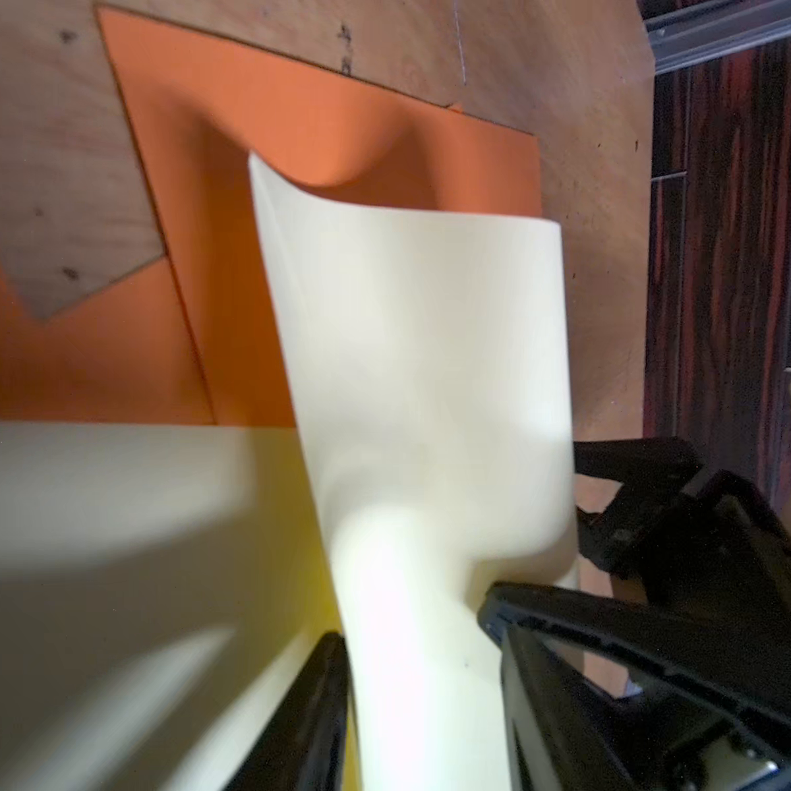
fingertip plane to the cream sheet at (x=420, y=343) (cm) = 3.6
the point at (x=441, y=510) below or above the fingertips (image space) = above
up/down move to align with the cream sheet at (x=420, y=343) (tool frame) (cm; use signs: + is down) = -5.2
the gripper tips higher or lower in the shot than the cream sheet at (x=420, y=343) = lower
